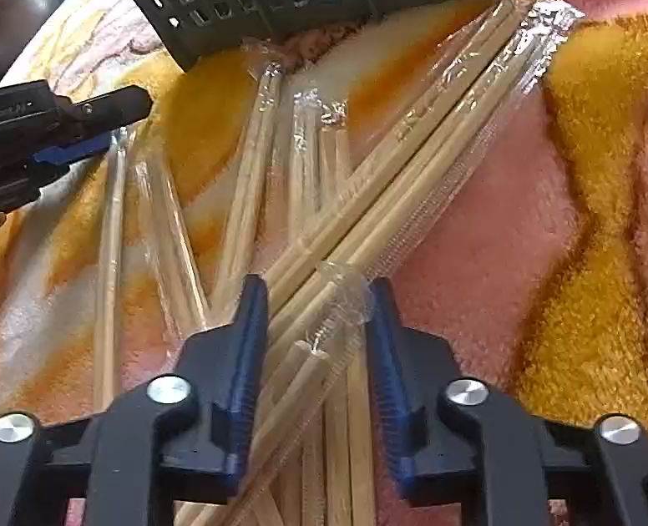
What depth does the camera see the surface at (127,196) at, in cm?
About 21.0 centimeters.
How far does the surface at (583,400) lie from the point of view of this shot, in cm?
Its depth is about 10.7 centimeters.
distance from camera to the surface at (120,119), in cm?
Roughly 22.1 centimeters from the viewpoint.
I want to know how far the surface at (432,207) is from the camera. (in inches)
About 5.7 inches.
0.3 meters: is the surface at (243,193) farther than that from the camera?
No
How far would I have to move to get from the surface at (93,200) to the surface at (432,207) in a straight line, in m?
About 0.161 meters apart.
